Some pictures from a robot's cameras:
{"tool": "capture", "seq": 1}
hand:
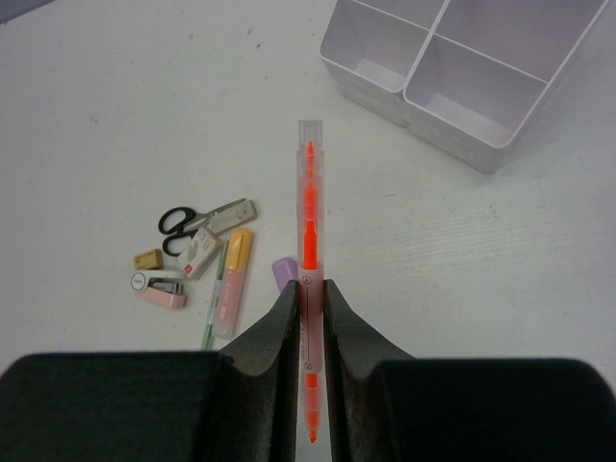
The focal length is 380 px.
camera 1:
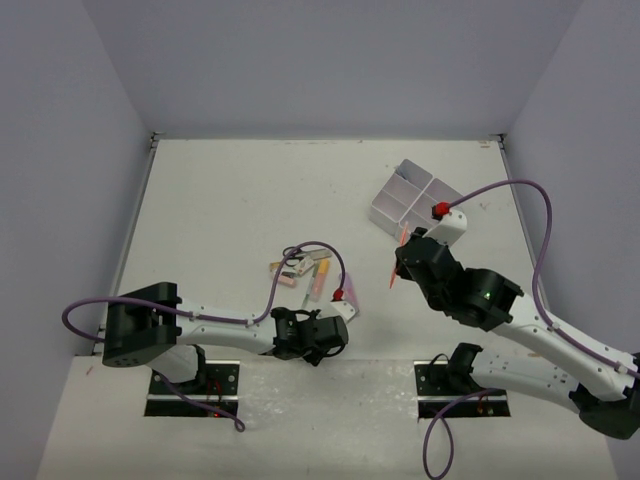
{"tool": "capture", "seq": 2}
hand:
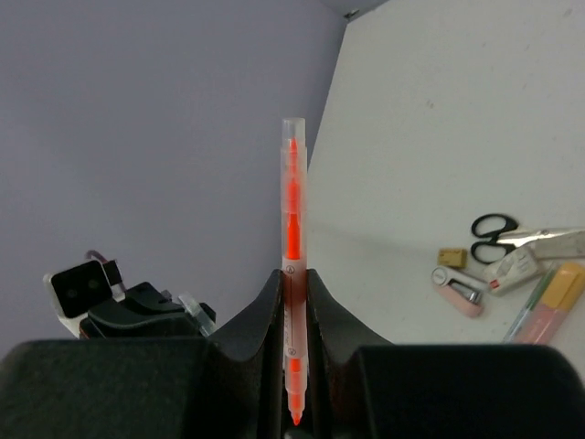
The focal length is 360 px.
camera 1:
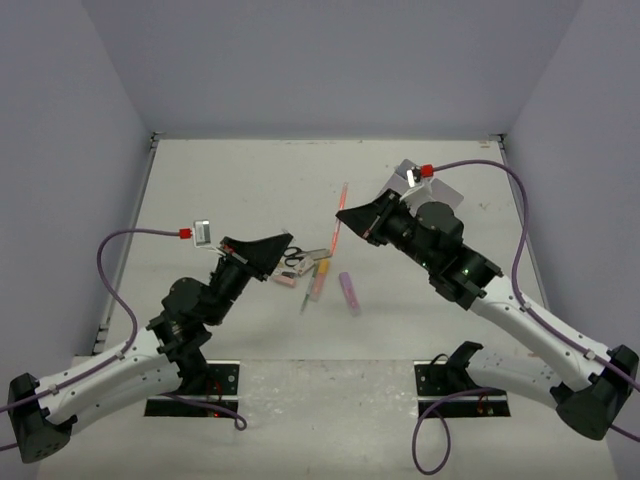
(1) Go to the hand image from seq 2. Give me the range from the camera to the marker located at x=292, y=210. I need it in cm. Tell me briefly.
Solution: About 12.9 centimetres from the camera.
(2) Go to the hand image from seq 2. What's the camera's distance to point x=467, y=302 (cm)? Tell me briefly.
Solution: Roughly 38.9 centimetres.
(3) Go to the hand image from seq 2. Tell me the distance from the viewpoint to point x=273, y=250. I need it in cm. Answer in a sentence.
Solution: The depth is 83.1 centimetres.
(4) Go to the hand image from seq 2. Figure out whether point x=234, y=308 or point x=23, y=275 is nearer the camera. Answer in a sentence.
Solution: Pretty sure it's point x=23, y=275.
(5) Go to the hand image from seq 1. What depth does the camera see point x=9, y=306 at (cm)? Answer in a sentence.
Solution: It's roughly 52.8 centimetres from the lens.
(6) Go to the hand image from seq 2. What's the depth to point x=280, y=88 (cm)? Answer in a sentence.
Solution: I'd estimate 78.9 centimetres.
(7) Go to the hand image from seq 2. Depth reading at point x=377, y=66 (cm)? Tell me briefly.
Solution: Estimated at 67.1 centimetres.
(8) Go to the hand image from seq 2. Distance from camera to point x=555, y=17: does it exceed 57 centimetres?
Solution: nope
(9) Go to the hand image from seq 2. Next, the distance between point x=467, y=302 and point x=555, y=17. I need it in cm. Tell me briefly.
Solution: ~34.0 centimetres
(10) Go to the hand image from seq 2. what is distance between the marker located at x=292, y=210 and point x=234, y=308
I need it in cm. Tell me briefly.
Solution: 70.8 centimetres
